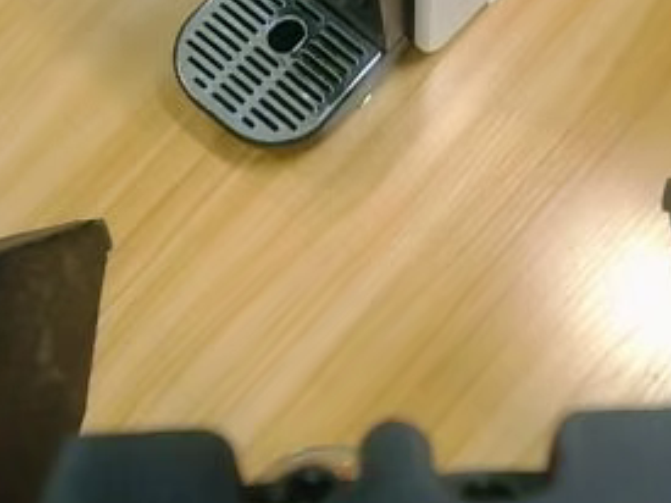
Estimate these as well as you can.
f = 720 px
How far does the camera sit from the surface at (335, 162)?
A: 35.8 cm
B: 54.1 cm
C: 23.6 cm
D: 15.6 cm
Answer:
A
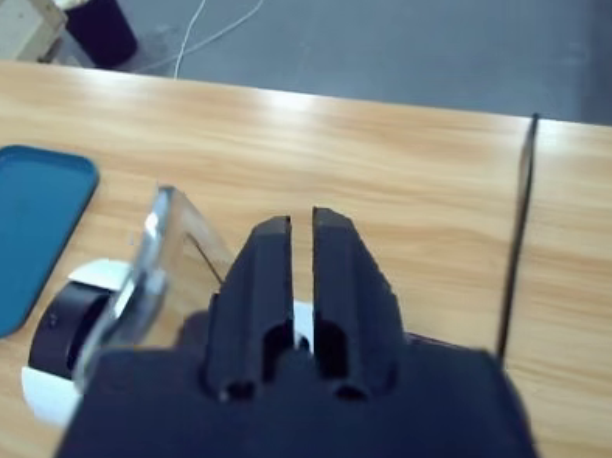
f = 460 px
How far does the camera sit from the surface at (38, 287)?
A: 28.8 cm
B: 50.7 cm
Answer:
B
